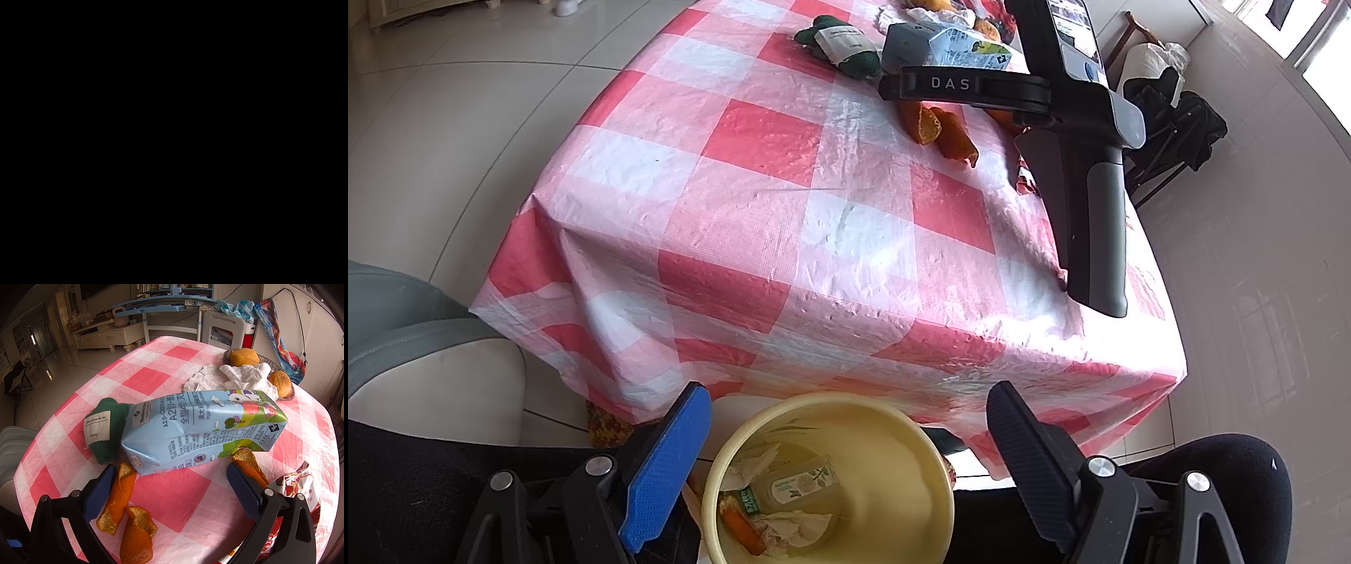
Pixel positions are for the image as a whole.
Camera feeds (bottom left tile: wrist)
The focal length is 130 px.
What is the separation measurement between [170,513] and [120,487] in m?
0.04

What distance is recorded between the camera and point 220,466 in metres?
0.10

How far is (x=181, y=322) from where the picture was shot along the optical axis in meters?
1.22

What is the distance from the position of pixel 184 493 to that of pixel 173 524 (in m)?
0.03

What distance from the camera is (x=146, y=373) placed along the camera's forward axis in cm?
17.6

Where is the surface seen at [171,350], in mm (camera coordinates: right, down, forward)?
(-2, -147, 217)

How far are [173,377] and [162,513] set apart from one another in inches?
6.18

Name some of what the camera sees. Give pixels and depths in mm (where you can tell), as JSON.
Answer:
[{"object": "snack wrapper", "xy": [298, 488]}, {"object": "tabletop", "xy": [172, 370], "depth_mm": 178}, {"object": "green sock", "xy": [103, 430]}, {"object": "dented blue milk carton", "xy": [200, 430]}]

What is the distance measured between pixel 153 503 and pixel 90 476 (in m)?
0.06

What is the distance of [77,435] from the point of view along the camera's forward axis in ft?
0.40

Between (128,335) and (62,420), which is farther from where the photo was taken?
(128,335)

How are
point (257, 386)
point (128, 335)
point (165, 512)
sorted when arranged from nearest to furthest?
point (165, 512) → point (257, 386) → point (128, 335)

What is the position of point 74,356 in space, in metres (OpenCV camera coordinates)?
(-1.449, -1.074, 1.349)

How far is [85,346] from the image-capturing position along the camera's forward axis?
1290 mm

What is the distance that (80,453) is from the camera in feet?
0.36

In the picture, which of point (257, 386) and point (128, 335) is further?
point (128, 335)

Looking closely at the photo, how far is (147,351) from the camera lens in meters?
0.22

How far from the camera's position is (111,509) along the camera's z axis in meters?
0.07
